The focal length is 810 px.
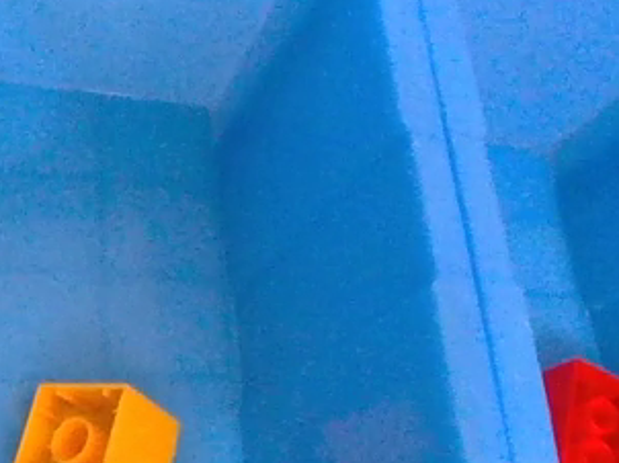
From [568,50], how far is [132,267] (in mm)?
167

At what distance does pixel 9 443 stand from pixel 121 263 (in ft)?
0.22

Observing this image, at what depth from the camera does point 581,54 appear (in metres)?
0.29

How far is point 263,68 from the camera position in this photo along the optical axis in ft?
0.83

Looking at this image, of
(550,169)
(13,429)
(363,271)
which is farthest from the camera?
(550,169)

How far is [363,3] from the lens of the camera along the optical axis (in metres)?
0.20

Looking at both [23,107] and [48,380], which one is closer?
[48,380]

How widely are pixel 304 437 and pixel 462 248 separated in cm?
7.1

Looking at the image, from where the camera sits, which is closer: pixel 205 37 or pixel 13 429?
pixel 13 429

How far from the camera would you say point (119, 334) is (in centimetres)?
24.5

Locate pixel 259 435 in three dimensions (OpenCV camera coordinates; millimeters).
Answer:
(-15, 61, 235)

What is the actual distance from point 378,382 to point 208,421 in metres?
0.08

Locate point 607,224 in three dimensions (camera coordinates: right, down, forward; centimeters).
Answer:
(11.6, -0.2, 32.5)

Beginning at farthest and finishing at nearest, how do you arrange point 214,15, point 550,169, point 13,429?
1. point 550,169
2. point 214,15
3. point 13,429

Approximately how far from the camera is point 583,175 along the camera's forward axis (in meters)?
0.34

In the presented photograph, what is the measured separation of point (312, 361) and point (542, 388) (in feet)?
0.21

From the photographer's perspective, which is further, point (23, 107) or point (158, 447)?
point (23, 107)

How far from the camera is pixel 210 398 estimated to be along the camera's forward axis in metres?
0.25

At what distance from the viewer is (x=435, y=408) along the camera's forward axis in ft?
0.53

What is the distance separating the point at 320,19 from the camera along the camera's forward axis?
0.22 meters

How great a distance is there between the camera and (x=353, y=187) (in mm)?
198

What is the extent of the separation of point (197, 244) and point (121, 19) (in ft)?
0.25

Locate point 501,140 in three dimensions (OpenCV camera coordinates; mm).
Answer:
(77, -36, 339)
